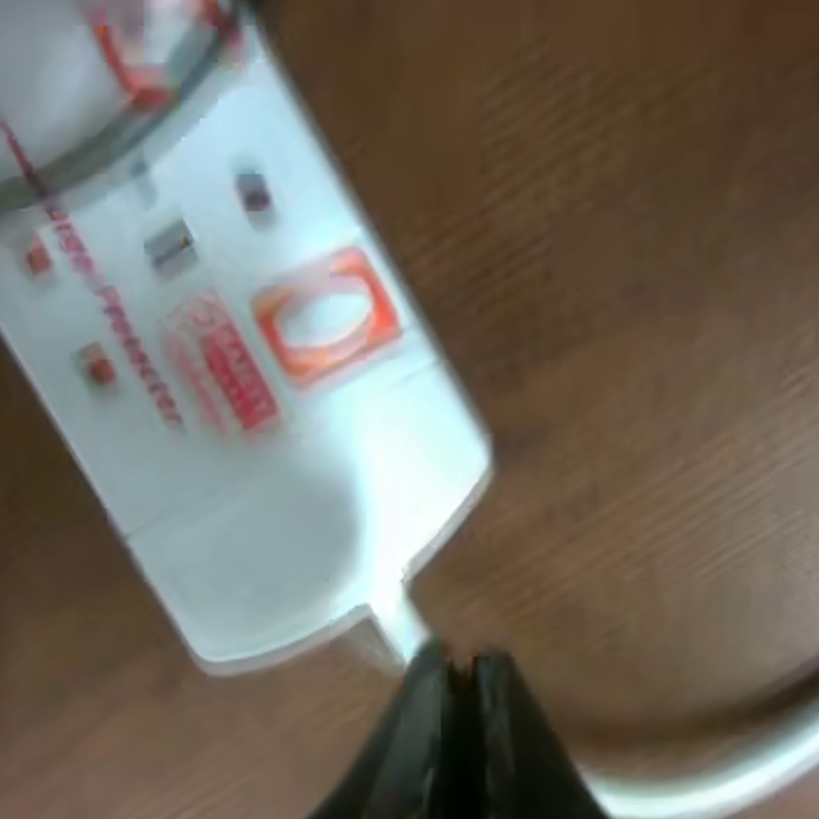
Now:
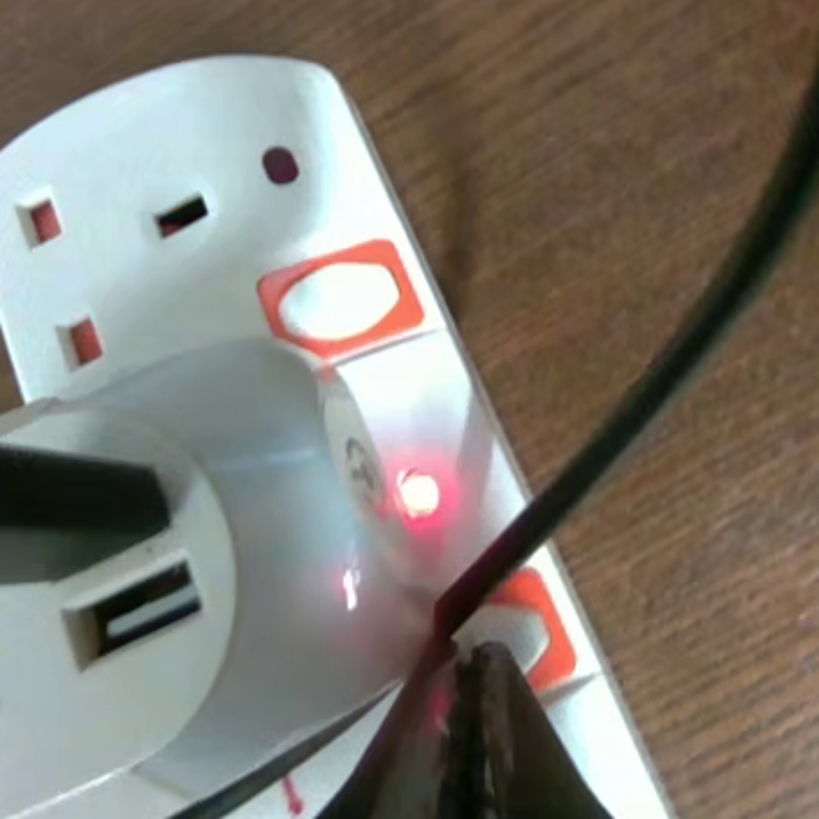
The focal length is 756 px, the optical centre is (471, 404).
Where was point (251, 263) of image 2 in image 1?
out of view
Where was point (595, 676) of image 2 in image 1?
[267, 74]
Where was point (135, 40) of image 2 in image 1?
out of view
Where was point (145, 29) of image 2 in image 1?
out of view
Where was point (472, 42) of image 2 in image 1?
out of view
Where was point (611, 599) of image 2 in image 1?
[306, 62]
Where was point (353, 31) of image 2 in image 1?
out of view
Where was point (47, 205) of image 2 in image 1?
out of view
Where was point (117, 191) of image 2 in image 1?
out of view
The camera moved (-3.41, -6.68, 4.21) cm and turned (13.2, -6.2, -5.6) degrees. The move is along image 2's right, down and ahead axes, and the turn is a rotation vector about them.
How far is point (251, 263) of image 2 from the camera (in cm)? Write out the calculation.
Same point in image 1: out of view, so can't triangulate
Depth ≈ 11.7 cm
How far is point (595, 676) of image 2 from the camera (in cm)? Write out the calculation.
Same point in image 1: (267, 74)
Lens distortion: small
Corrected for the turn = (267, 74) rotated by (-13.2, 6.2, 5.6) degrees = (386, 257)
Parallax in y = 257 - 676 = -419 px
Pixels from centre = 257 - 404 = -147 px
Depth = (focal length × move down - pixels from centre × move ahead) / parallax = (756 × (-6.68) - (-147) × 4.21) / (-419) = (-5050.08 - (-618.87)) / (-419) = -4431.21 / (-419) = 10.6 cm
